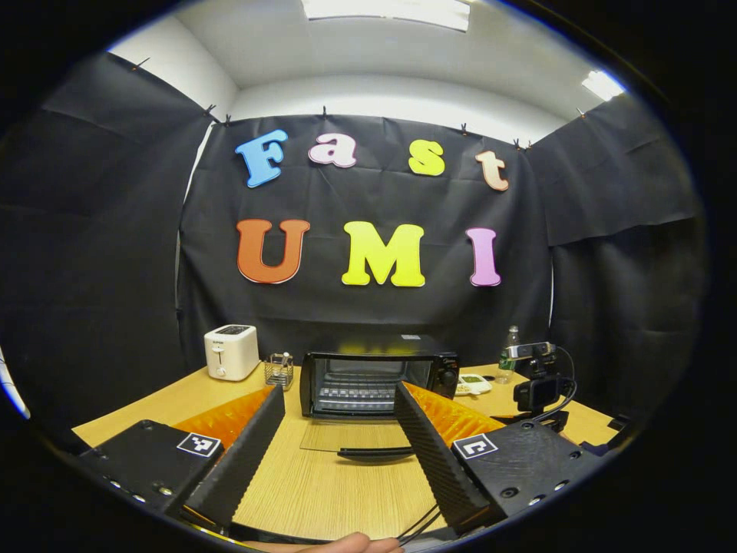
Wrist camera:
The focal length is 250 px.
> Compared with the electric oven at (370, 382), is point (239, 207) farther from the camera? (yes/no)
yes
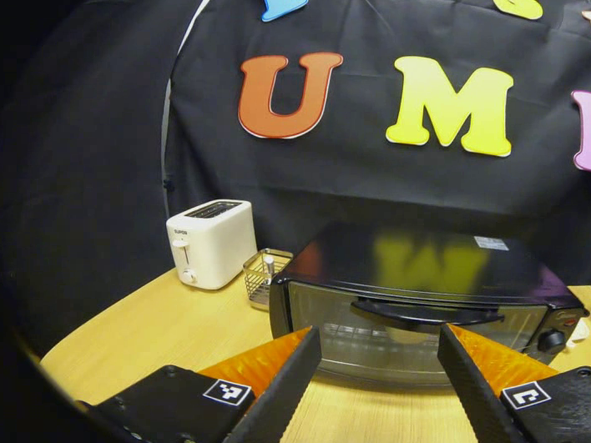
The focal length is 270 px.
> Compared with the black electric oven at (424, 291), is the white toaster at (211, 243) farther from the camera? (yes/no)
yes
